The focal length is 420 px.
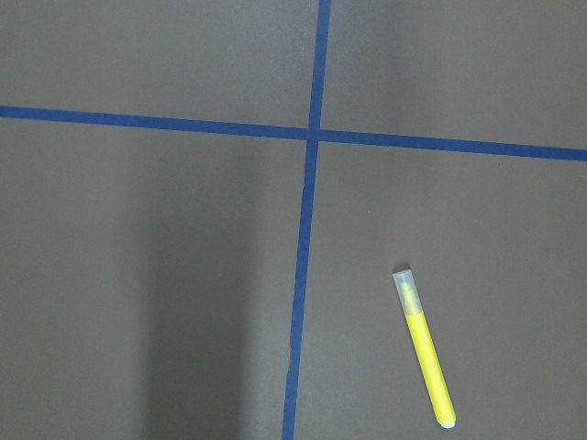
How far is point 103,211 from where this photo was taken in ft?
1.209

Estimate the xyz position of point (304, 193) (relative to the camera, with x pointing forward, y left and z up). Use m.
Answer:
(0.364, -0.010, 0.021)

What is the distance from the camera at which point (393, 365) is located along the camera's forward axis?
361 mm

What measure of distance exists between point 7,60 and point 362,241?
35.0 centimetres

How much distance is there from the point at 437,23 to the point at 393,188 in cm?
14.7

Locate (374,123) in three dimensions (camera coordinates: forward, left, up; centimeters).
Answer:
(36.3, -6.9, 8.2)

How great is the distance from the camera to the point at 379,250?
0.362m

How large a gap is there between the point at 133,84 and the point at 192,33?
68 mm

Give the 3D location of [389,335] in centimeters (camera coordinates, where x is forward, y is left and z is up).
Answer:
(36.1, -8.2, -10.0)

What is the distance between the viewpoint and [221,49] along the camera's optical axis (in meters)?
0.367

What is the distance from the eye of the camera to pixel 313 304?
0.363m

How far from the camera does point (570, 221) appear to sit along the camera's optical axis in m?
0.358

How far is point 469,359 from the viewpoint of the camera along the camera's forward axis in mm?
360

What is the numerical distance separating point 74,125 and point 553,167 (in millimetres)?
414

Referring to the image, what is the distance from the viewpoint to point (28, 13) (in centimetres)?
37.1

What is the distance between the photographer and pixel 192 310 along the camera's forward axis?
0.366 meters

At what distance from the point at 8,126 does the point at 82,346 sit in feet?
0.669

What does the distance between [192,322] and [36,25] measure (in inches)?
11.62
